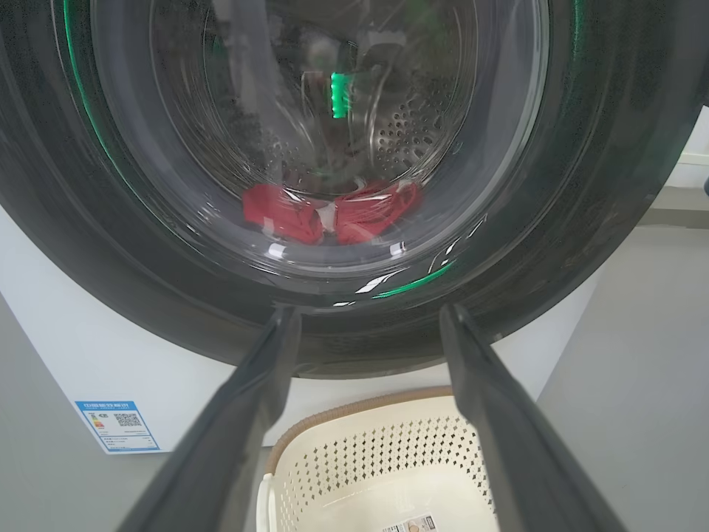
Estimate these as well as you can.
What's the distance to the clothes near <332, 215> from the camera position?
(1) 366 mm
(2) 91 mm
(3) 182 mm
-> 1
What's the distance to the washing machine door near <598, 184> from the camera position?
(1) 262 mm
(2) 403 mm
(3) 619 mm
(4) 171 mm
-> 1
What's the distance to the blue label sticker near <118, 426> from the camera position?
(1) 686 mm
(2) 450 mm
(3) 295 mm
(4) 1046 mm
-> 2
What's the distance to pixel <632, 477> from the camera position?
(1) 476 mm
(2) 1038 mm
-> 1
